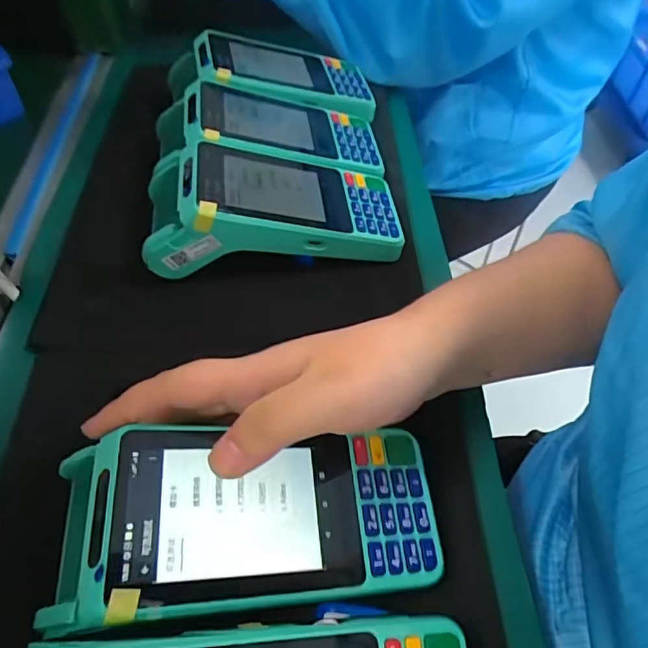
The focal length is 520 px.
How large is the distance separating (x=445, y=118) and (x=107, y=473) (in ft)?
1.855

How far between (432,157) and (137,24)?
365mm

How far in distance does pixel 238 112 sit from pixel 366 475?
0.907 feet

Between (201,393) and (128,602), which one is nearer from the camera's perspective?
(128,602)

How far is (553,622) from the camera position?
27.3 cm

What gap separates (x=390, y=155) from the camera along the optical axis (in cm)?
44.3

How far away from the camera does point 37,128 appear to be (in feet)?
1.677

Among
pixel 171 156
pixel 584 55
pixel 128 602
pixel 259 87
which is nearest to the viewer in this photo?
pixel 128 602

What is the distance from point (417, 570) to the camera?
22.1 centimetres

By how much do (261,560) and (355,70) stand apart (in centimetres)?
43.6

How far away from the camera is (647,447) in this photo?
16.8cm

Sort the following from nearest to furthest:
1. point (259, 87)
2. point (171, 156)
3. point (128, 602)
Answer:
point (128, 602)
point (171, 156)
point (259, 87)

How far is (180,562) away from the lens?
0.198 metres

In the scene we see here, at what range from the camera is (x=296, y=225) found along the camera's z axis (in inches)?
12.81

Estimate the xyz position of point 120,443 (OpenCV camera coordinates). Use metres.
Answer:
(-0.084, 0.050, 0.216)

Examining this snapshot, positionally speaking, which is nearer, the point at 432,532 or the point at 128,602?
the point at 128,602

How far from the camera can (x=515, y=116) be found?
2.061 feet

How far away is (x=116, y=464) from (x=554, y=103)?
64.4 centimetres

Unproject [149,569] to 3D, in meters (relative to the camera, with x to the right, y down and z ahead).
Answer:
(-0.065, 0.092, 0.193)

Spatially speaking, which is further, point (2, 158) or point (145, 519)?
point (2, 158)

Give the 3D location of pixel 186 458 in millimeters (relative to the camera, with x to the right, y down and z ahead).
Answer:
(-58, 57, 220)

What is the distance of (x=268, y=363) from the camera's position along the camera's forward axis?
0.214 metres
